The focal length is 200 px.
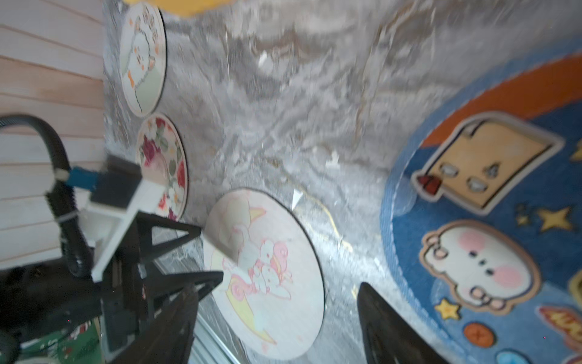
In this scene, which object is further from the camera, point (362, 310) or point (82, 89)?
point (82, 89)

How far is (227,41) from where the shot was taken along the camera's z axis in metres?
0.228

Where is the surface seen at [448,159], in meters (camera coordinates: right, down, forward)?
(0.104, -0.012, 0.126)

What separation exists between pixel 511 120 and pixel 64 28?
715 mm

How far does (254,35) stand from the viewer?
205mm

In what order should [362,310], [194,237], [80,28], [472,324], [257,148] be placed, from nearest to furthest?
[362,310] → [472,324] → [257,148] → [194,237] → [80,28]

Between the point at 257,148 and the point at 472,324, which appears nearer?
the point at 472,324

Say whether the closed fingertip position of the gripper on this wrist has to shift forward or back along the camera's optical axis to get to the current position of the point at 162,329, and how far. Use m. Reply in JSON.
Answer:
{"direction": "back", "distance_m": 0.027}

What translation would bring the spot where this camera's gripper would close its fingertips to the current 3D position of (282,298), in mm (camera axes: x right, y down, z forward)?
(1, 66, 119)

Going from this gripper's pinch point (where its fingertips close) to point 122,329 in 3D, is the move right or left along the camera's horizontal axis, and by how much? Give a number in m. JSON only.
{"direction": "left", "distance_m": 0.130}

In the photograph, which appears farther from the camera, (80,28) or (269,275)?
(80,28)

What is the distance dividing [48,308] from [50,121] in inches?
19.80

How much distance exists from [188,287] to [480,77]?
184mm

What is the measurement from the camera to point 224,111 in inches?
9.50

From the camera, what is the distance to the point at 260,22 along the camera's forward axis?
199 millimetres

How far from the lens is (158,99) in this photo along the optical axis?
1.082ft

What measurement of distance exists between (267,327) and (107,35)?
23.89 inches

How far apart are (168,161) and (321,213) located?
26.5 centimetres

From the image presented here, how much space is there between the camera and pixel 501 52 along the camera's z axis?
10.9 cm

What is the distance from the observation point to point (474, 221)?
0.121m

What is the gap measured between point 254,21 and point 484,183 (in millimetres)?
225

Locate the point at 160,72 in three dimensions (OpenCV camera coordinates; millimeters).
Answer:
(-189, -157, 319)

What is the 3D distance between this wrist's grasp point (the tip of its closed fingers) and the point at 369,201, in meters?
0.097

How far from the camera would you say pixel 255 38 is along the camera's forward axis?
0.673 feet

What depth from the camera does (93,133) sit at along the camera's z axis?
51.7cm

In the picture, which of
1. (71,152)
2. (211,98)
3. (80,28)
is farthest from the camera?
(71,152)

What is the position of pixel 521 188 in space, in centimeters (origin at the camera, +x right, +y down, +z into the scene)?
(13.0, 0.4, 11.0)
